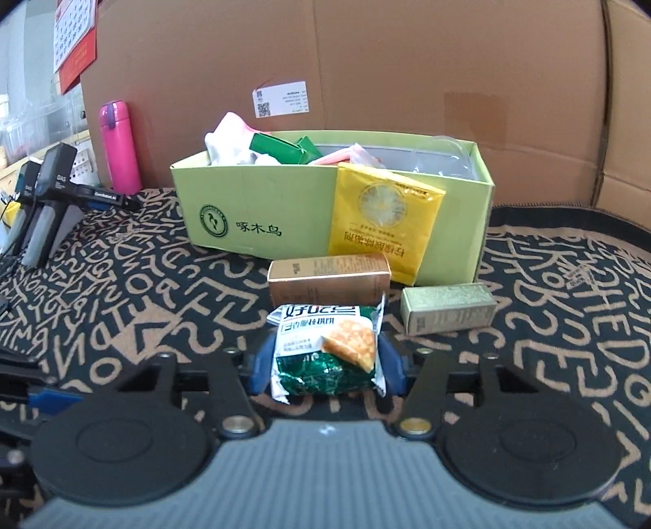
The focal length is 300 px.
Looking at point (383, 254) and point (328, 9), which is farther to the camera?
point (328, 9)

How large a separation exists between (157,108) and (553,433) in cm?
59.8

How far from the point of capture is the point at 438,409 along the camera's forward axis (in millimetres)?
61

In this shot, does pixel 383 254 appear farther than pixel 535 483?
Yes

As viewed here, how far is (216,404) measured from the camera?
0.207ft

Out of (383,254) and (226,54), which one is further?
(226,54)

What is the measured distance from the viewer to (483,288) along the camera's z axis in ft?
0.608

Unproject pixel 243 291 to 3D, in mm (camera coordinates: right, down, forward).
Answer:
(-66, 22, 236)

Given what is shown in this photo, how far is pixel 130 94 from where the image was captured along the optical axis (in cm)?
42.5

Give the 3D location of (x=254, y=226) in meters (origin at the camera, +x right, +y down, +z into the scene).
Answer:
(-0.062, -0.032, 0.255)

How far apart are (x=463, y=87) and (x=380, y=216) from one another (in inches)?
7.72

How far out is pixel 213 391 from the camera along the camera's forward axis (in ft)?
0.226

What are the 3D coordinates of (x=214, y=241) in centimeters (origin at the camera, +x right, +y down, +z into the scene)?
(-11.0, -2.2, 28.5)

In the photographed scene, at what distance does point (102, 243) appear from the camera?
331 mm

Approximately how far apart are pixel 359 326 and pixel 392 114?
0.868ft

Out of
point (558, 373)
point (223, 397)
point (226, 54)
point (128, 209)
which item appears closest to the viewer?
point (223, 397)

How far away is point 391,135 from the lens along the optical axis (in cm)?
31.3

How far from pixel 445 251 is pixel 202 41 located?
42.7 centimetres

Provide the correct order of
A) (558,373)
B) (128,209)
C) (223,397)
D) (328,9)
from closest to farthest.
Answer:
(223,397) < (558,373) < (328,9) < (128,209)

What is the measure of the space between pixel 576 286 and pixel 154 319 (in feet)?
1.169

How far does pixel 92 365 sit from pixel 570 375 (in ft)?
1.081

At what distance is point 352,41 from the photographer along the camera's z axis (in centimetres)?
26.8

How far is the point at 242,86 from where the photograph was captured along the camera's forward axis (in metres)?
0.347
